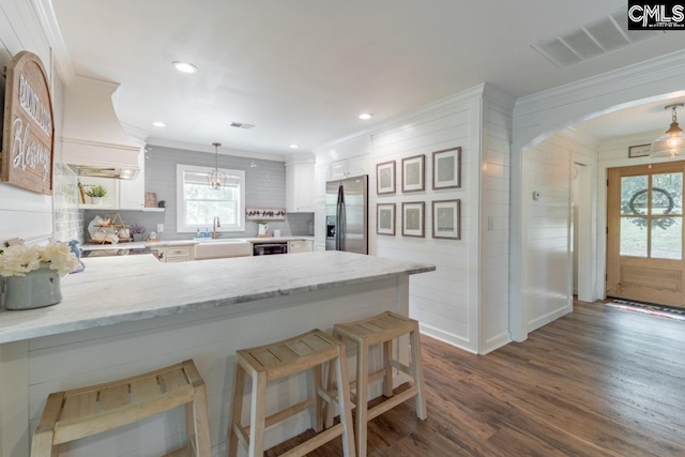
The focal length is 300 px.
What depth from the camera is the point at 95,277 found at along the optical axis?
5.33ft

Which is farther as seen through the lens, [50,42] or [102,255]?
[102,255]

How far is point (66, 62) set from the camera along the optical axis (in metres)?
2.26

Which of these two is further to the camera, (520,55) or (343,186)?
(343,186)

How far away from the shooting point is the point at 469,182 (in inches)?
115

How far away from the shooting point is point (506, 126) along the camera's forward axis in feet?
10.2

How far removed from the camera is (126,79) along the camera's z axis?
2602mm

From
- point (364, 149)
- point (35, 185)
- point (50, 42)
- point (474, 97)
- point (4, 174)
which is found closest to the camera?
point (4, 174)

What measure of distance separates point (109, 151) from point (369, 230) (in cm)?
289

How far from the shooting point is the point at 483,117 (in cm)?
283

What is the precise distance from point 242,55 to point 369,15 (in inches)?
39.7

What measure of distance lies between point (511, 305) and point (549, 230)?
3.81 feet

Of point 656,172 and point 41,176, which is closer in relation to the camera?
point 41,176

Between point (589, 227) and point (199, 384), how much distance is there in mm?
5523

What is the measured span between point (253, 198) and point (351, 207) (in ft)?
7.43

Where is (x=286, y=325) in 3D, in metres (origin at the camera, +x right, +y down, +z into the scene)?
(-0.32, 0.55, 1.70)

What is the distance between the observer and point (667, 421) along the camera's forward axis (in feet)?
6.32

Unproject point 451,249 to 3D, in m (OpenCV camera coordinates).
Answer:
(1.13, 0.22, 3.10)

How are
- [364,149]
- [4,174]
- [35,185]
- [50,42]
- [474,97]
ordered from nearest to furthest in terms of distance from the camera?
1. [4,174]
2. [35,185]
3. [50,42]
4. [474,97]
5. [364,149]

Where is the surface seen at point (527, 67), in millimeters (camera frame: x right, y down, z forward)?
(1513, -1316, 2443)

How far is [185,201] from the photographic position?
16.3 ft

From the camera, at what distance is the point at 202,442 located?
43.9 inches

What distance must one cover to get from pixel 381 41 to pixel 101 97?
8.01 ft
